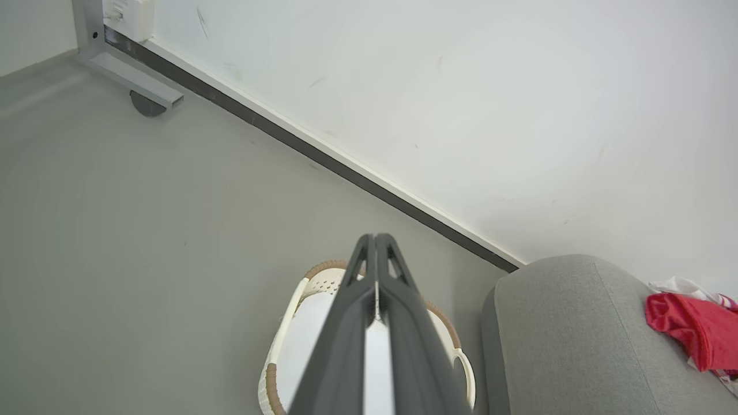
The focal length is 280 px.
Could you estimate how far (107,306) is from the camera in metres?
0.38

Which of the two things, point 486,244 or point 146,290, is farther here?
point 486,244

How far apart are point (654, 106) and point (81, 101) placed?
116.6 cm

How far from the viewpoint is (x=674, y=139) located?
1.932 ft

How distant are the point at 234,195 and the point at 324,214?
206 mm

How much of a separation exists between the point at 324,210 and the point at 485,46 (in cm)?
49.1

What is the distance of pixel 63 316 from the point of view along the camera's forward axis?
35.3 cm

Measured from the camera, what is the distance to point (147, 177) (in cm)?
51.7

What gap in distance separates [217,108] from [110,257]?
1.466 ft

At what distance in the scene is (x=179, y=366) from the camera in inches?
15.33

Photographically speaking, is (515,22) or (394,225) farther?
(394,225)

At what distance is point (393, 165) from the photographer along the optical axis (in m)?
0.76

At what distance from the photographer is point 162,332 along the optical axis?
0.40m

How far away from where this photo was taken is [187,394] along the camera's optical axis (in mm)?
377

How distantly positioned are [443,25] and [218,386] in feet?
2.37

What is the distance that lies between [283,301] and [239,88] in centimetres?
52.2

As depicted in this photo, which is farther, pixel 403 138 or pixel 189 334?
pixel 403 138

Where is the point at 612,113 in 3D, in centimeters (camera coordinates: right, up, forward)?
(51.6, 22.6, 57.9)

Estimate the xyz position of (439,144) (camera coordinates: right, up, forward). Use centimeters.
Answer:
(17.2, 18.7, 69.6)

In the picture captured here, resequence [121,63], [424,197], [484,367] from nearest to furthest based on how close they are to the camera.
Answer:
[121,63] < [484,367] < [424,197]

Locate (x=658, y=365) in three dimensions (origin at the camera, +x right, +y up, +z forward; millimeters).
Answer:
(444, -225, 407)

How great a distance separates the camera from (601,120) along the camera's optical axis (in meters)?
0.59

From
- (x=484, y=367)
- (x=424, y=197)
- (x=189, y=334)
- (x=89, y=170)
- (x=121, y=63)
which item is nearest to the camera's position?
(x=189, y=334)
